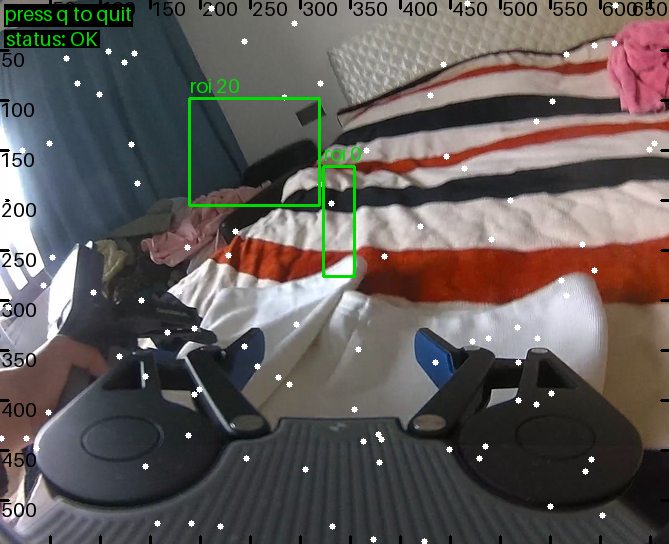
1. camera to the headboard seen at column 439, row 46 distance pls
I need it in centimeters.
89.5
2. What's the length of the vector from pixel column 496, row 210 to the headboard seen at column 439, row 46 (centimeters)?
90.2
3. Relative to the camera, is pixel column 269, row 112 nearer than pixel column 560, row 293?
No
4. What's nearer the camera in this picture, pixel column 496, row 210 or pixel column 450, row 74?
pixel column 496, row 210
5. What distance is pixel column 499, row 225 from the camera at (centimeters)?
33.3
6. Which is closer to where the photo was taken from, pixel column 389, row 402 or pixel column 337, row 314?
pixel column 389, row 402
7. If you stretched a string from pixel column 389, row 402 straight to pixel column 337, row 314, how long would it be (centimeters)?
9.7
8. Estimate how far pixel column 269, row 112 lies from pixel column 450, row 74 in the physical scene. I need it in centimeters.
111.2
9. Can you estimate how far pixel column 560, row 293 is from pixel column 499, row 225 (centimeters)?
18.1
